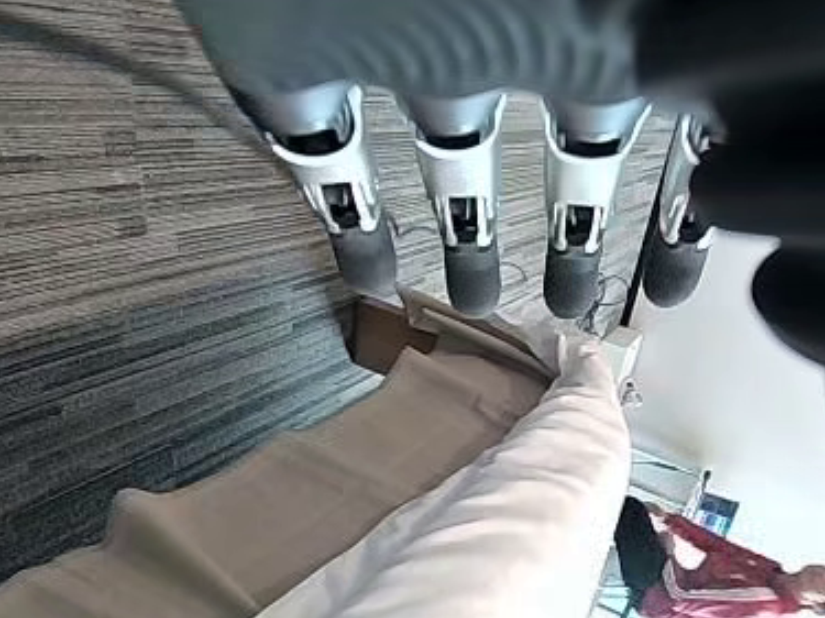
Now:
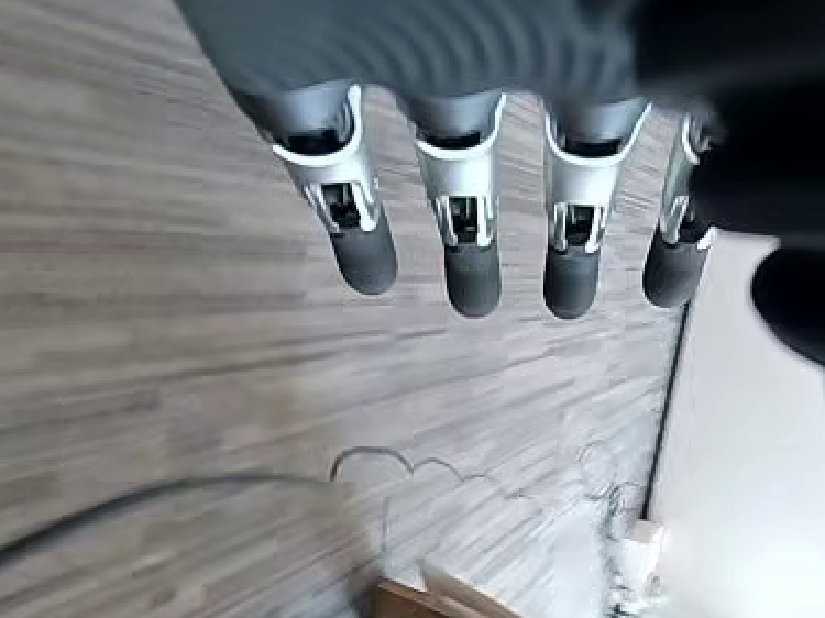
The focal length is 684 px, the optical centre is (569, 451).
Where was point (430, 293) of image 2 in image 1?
out of view
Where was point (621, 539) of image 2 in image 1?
[599, 338]
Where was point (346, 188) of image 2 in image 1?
on the gripper
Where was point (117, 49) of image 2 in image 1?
out of view
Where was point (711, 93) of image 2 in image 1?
on the gripper
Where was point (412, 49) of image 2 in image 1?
on the gripper
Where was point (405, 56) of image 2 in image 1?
on the gripper
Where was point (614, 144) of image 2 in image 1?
on the gripper
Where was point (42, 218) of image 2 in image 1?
out of view
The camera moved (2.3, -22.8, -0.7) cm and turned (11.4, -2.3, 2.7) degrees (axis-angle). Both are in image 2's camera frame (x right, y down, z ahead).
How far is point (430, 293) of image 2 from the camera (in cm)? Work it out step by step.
Match in image 1: out of view, so can't triangulate
Depth ≈ 105.6 cm
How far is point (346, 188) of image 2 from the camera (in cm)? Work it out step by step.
Match in image 1: it moves with the camera, so can't triangulate
Depth ≈ 12.7 cm
